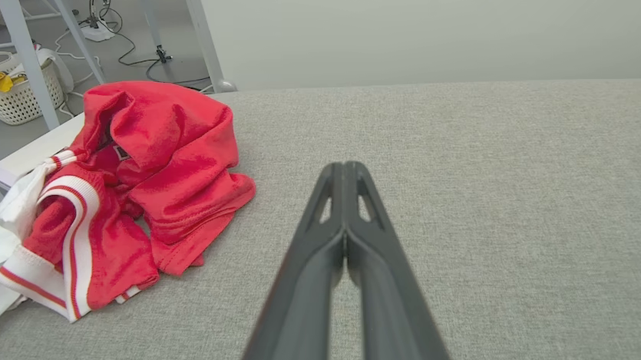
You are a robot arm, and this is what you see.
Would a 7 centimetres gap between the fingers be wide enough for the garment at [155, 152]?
No

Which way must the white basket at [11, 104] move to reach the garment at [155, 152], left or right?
right

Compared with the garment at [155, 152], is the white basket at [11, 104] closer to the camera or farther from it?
farther

